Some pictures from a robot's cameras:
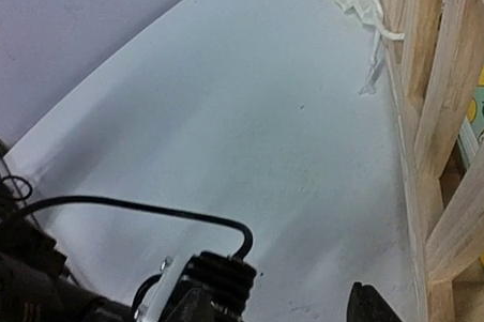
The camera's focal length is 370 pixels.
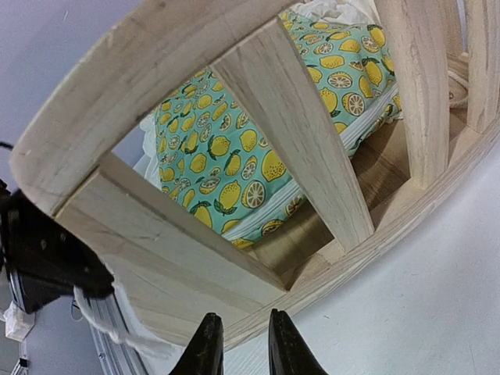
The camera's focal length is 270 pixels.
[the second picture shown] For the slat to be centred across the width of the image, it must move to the left.
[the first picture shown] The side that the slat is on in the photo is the right.
